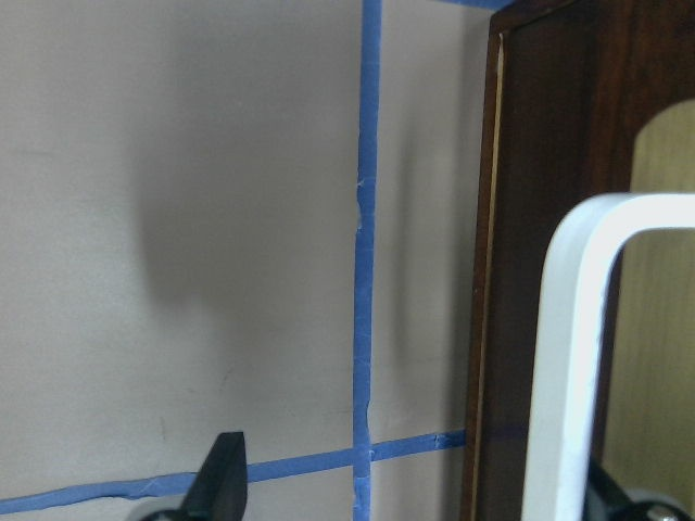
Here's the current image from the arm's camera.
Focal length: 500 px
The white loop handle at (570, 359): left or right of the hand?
right
